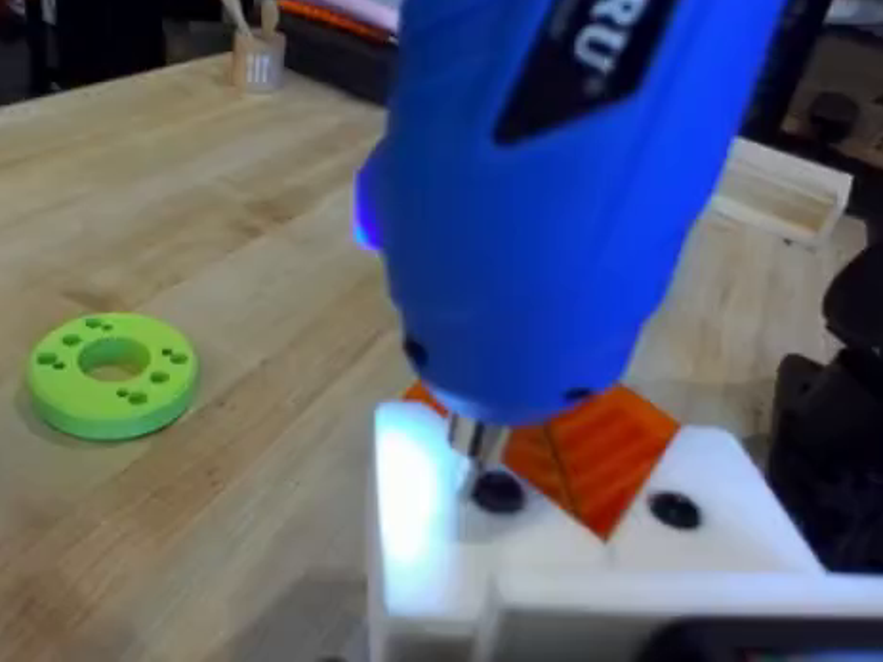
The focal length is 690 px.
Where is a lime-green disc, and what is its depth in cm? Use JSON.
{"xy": [113, 363], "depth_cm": 39.8}
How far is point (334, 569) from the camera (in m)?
0.32
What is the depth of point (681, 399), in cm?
46.6
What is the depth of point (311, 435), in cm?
38.5
